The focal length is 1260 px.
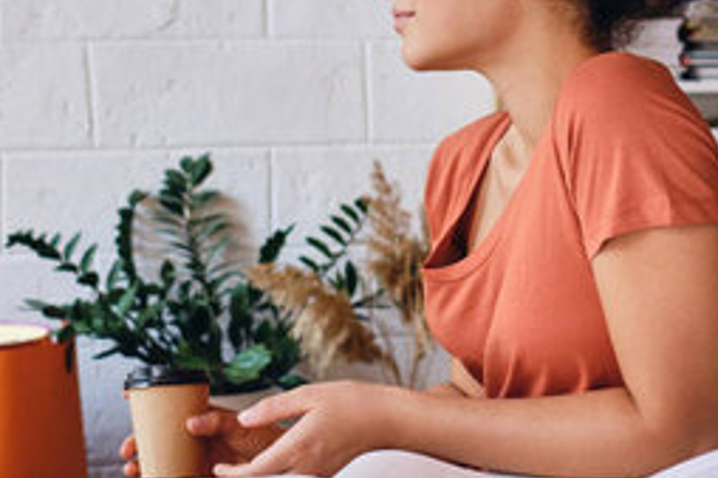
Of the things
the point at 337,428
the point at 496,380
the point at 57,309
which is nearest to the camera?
the point at 337,428

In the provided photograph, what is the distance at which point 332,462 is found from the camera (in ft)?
3.70

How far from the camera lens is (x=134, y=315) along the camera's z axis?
7.37 feet

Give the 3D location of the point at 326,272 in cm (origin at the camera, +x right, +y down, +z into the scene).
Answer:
(-7, 7, 255)

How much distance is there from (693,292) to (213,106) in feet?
5.00

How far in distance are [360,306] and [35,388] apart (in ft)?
3.13

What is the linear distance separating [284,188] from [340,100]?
21cm

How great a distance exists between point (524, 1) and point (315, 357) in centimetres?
96

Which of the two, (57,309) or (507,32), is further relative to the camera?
(57,309)

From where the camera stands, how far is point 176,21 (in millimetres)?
2497

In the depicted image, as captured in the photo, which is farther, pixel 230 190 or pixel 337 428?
pixel 230 190

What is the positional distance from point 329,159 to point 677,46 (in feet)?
2.36

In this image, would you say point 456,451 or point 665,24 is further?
point 665,24

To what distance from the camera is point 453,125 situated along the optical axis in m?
2.57

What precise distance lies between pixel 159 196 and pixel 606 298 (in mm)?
1455

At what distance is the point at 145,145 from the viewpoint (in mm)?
2506

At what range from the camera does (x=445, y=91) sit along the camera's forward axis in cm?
257

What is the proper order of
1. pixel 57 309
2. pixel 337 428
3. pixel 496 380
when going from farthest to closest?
1. pixel 57 309
2. pixel 496 380
3. pixel 337 428

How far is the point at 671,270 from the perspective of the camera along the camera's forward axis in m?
1.15

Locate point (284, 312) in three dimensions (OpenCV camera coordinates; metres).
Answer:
(-0.14, 0.14, 2.33)

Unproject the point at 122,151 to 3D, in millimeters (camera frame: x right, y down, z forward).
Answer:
(-468, -174, 2496)

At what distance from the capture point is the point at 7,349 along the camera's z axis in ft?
5.12

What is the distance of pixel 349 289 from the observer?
2387 mm
